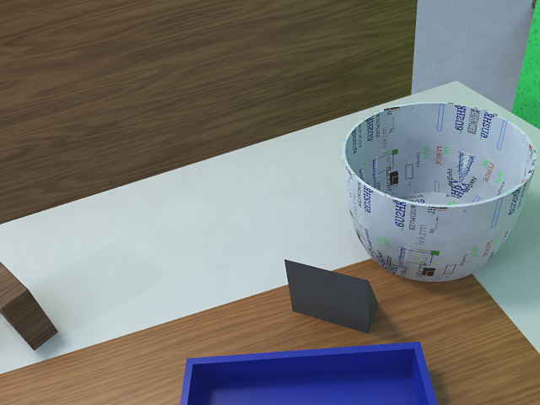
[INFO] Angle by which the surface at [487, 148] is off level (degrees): 87
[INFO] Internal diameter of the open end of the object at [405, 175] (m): 0.138
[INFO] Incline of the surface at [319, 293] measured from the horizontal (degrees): 90
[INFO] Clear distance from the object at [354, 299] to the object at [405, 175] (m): 0.033
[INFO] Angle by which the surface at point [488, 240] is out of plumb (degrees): 6
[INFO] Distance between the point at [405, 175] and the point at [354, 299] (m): 0.175
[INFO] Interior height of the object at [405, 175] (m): 0.090
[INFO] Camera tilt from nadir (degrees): 50
